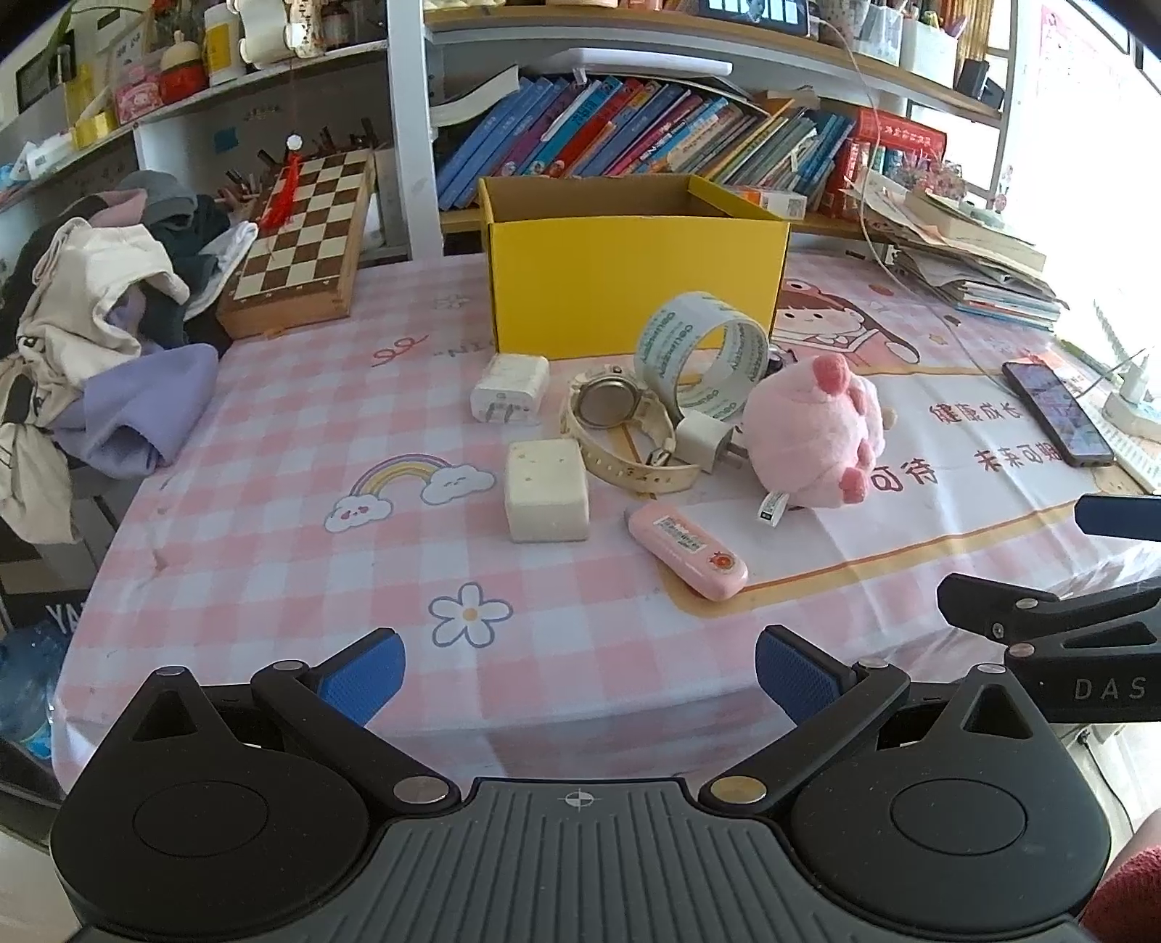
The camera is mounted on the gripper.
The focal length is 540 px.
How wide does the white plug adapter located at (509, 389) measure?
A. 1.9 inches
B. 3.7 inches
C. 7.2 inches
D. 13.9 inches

A

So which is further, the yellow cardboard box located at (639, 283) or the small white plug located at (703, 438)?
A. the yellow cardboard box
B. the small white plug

A

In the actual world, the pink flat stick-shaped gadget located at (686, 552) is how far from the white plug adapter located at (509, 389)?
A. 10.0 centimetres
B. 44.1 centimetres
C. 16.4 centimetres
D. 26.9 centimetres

C

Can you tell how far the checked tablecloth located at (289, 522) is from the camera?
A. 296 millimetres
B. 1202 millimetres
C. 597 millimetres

A

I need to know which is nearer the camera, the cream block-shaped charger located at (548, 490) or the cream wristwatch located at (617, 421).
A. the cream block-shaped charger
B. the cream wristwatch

A

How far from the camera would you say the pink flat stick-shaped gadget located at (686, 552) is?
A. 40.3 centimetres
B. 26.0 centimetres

B

